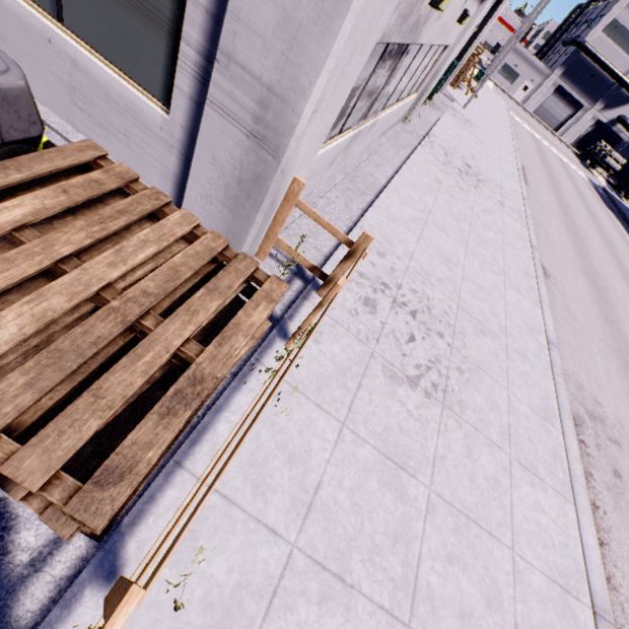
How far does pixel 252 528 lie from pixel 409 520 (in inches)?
66.5

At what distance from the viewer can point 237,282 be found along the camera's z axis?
2.48m

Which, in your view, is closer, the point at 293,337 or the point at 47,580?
the point at 47,580

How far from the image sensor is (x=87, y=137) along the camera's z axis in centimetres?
426

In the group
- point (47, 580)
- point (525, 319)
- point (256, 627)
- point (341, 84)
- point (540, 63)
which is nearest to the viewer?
point (47, 580)

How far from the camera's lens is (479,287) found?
7230 mm

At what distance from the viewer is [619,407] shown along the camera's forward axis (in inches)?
310

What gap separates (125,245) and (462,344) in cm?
525

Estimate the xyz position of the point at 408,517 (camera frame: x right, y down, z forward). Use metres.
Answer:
(0.98, 2.12, 3.35)

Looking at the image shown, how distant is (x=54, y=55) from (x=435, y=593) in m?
6.99

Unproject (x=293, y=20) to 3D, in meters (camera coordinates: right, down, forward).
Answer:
(-0.16, -2.22, 2.48)

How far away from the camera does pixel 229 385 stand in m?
3.39

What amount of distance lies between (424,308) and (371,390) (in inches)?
89.5

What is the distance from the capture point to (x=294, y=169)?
355 centimetres

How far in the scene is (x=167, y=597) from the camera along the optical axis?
219 centimetres

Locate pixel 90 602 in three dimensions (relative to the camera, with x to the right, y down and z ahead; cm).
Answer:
(-140, 180, 201)

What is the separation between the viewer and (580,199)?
2538 cm

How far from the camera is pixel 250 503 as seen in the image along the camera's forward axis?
273cm

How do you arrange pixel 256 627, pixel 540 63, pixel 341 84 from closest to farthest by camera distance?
pixel 256 627, pixel 341 84, pixel 540 63

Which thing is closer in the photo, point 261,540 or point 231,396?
point 261,540

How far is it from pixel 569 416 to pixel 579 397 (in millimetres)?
1724

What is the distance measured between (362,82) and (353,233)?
2.26m
